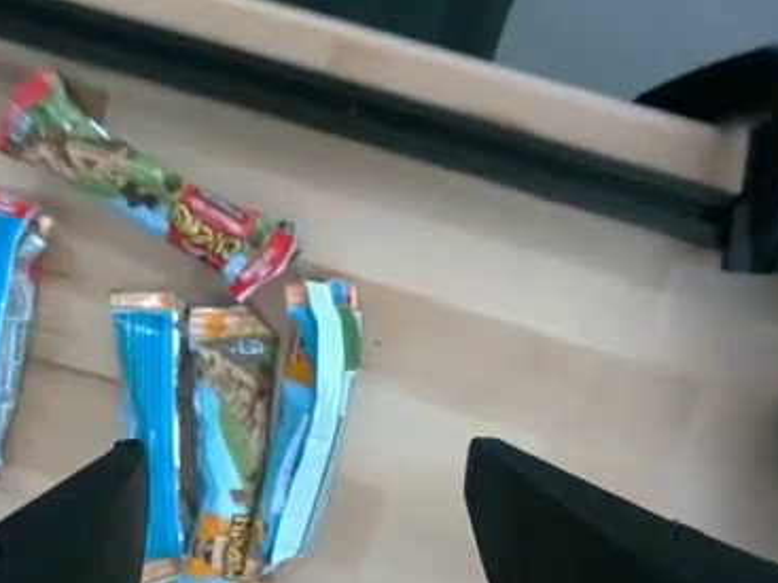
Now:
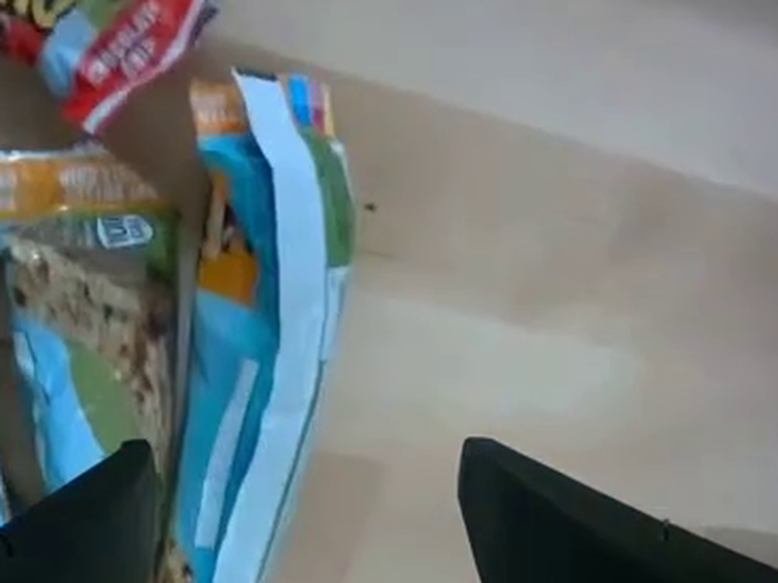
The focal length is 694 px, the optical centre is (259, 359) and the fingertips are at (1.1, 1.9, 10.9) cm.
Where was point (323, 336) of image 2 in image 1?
[340, 404]
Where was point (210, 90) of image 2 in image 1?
[294, 286]
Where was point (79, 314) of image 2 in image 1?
[226, 384]
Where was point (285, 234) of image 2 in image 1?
[322, 351]
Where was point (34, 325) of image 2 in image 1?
[204, 388]
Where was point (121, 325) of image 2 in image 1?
[245, 391]
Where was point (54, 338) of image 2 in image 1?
[212, 395]
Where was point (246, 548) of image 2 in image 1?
[296, 519]
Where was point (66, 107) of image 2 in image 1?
[231, 290]
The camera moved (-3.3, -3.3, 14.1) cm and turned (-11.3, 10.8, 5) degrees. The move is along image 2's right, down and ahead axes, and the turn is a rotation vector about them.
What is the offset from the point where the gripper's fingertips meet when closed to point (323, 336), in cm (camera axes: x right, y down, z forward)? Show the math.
Match in image 1: (340, 404)
Lens distortion: small
Without the rotation = (340, 404) rotated by (11.3, -10.8, -5) degrees = (206, 265)
Parallax in x = 206 - 323 = -117 px
Pixels from centre = 206 - 259 = -53 px
Depth = (focal length * move right - pixels from centre * move ahead) / parallax = (694 * (-3.3) - (-53) * 14.1) / (-117) = (-2290.2 - (-747.3)) / (-117) = -1542.9 / (-117) = 13.2 cm
Right of the camera = (x - centre x) * depth / focal length = (323 - 259) * 13.2 / 694 = 1.2 cm
Down from the camera = (y - centre y) * depth / focal length = (336 - 359) * 13.2 / 694 = -0.4 cm
Offset = (right, down, depth) - fingertips = (1.2, -0.4, 13.2) - (1.1, 1.9, 10.9) = (0.1, -2.3, 2.3) cm
Between the fingers? no
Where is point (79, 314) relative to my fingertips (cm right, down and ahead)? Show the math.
Match in image 1: (226, 384)
Lens distortion: small
Without the rotation = (226, 384) rotated by (11.3, -10.8, -5) degrees = (87, 254)
Parallax in y = 254 - 314 = -60 px
Pixels from centre = 254 - 359 = -105 px
Depth = (focal length * move down - pixels from centre * move ahead) / parallax = (694 * (-3.3) - (-105) * 14.1) / (-60) = (-2290.2 - (-1480.5)) / (-60) = -809.7 / (-60) = 13.5 cm
Right of the camera = (x - centre x) * depth / focal length = (79 - 259) * 13.5 / 694 = -3.5 cm
Down from the camera = (y - centre y) * depth / focal length = (314 - 359) * 13.5 / 694 = -0.9 cm
Offset = (right, down, depth) - fingertips = (-3.5, -0.9, 13.5) - (1.1, 1.9, 10.9) = (-4.6, -2.8, 2.6) cm
Between the fingers? no
